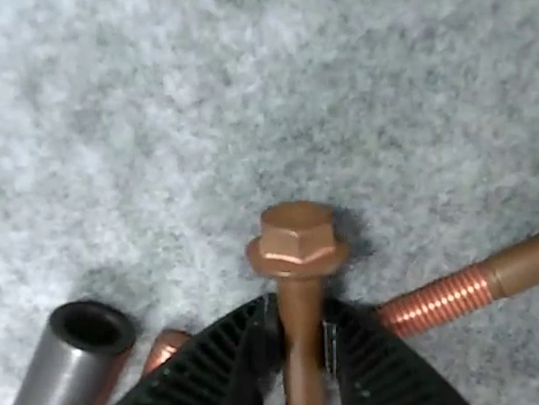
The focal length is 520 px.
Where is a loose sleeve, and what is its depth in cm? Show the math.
Location: (69, 375)
Opposite edges: (28, 370), (105, 402)
Apparent size = √((105 − 28)² + (402 − 370)²) = 83 px
Actual size ≈ 1.7 cm
Depth = focal length × actual size ÷ apparent size = 520 × 1.7 ÷ 83 = 10.7 cm
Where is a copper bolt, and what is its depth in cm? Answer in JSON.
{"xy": [299, 356], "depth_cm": 10.9}
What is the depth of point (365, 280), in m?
0.115
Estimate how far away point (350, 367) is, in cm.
9.8
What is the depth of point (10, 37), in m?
0.093
